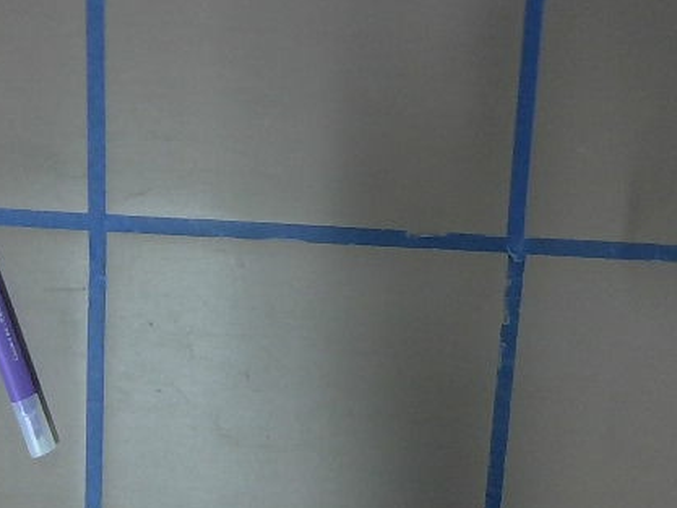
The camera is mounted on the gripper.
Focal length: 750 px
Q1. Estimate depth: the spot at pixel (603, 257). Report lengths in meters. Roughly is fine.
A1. 0.45 meters

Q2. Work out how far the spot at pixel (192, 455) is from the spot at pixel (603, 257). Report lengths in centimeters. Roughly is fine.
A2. 27 centimeters

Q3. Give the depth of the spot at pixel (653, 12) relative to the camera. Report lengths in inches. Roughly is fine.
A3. 17 inches

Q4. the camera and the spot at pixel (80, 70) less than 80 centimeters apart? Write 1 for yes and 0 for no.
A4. 1

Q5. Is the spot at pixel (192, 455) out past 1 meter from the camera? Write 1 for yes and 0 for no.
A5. 0

